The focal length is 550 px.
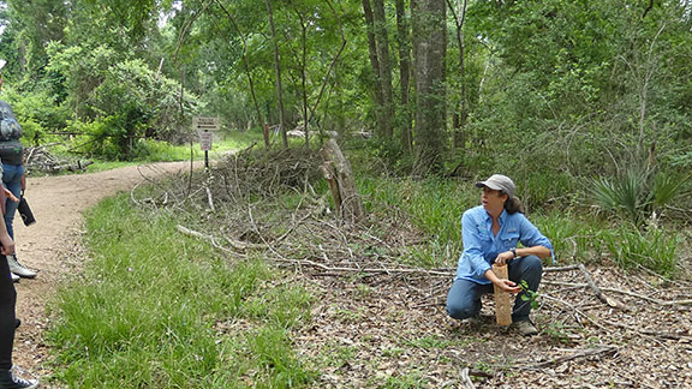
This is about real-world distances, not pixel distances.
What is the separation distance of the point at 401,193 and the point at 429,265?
247cm

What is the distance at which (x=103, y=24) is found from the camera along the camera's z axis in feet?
34.9

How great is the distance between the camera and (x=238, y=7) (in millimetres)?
9743

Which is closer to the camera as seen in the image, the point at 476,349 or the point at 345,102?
the point at 476,349

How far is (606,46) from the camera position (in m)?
8.30

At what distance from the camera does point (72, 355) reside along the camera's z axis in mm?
3548

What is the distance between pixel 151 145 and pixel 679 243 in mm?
17766

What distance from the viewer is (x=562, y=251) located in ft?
18.7

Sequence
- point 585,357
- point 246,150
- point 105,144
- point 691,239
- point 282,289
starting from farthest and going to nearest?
point 105,144 > point 246,150 > point 691,239 > point 282,289 > point 585,357

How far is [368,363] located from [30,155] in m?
14.3

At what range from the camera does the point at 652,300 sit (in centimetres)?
465

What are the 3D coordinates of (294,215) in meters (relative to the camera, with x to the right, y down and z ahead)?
(-0.69, 0.29, 7.23)

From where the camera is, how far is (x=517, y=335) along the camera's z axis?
422 cm

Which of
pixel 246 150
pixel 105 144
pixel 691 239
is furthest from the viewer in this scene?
pixel 105 144

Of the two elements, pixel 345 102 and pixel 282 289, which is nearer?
pixel 282 289

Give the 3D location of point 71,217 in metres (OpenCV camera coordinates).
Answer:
(-4.28, 0.37, 8.28)

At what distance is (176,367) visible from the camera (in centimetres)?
331

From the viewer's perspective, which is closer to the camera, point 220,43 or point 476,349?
point 476,349

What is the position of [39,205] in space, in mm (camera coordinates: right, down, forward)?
(-5352, 206, 9250)

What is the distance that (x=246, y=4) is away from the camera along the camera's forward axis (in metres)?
9.67

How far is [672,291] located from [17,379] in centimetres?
511

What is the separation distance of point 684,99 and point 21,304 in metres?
9.34

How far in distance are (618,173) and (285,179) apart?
195 inches
